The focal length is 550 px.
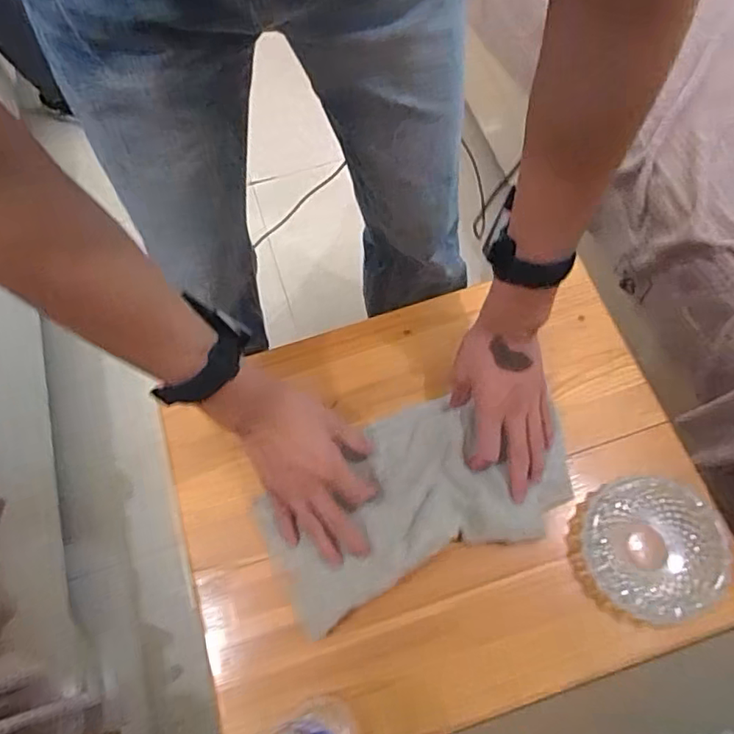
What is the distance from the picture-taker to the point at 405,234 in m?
0.752

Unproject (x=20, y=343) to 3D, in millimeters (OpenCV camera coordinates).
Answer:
(-682, -47, 1090)

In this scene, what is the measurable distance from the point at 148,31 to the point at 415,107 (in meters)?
0.259

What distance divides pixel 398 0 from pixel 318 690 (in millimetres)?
616

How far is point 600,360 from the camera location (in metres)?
0.603

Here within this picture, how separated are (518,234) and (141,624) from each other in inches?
40.05

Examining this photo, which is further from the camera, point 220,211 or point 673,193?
point 673,193

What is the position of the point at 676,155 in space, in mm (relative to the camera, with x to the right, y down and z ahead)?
(440, -301, 787)

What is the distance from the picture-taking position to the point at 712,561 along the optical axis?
501mm

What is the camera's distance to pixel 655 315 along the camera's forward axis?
0.868 meters

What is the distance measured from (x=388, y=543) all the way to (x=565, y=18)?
42.2 cm

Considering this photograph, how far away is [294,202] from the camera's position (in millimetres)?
1034

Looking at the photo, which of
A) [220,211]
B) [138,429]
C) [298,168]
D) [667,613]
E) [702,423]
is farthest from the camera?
[138,429]

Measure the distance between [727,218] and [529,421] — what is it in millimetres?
467

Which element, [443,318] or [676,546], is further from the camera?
[443,318]

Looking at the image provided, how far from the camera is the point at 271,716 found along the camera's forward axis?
1.626 ft

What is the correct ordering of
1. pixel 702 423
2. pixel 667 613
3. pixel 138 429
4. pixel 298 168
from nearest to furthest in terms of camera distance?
pixel 667 613 → pixel 702 423 → pixel 298 168 → pixel 138 429

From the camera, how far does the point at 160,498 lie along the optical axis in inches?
47.91

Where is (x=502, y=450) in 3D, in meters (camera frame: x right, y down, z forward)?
(0.125, 0.077, 0.511)

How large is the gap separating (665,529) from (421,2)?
52.9 centimetres

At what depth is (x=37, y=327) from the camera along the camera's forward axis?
1193mm

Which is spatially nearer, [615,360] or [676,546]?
[676,546]

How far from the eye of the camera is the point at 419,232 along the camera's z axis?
2.437ft
